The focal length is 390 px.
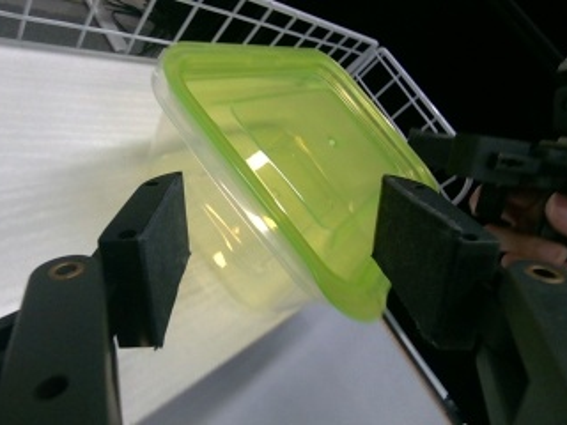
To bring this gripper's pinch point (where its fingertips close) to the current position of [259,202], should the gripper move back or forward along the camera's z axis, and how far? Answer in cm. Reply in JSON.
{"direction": "forward", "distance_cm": 11.0}

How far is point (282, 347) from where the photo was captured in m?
0.424

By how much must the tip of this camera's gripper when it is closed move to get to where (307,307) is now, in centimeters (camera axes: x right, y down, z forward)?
(3.2, 12.4, 37.9)

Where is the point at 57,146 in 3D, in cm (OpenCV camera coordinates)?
(-21.9, -6.5, 35.8)

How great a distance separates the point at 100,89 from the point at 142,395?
1.110 ft

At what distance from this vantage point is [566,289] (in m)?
0.070

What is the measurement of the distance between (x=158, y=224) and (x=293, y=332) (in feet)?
1.274

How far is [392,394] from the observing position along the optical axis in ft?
1.673

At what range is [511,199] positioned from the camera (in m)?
0.273

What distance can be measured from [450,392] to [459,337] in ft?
1.994

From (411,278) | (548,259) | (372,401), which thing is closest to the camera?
(411,278)

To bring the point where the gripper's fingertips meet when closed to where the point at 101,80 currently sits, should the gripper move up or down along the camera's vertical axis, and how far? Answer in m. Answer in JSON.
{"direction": "up", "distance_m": 0.154}

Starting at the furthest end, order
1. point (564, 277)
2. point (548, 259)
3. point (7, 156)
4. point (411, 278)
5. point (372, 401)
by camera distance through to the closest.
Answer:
1. point (372, 401)
2. point (7, 156)
3. point (548, 259)
4. point (411, 278)
5. point (564, 277)

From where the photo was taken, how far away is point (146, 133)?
0.449 m

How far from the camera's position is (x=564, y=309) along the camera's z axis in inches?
2.57

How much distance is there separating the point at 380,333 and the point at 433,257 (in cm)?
51.5

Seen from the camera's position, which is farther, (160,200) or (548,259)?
(548,259)

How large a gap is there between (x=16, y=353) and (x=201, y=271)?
35.2 centimetres

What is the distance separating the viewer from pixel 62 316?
0.059 metres

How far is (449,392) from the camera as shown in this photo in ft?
1.960

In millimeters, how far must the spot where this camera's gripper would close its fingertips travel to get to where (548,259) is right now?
228

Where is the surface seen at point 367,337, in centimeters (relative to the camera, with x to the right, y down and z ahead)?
(11.6, 17.3, 54.1)

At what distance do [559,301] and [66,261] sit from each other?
8.9 centimetres

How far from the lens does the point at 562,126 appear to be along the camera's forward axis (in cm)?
26.4

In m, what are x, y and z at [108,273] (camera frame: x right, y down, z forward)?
(-0.036, 0.012, 0.076)

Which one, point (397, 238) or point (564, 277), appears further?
point (397, 238)
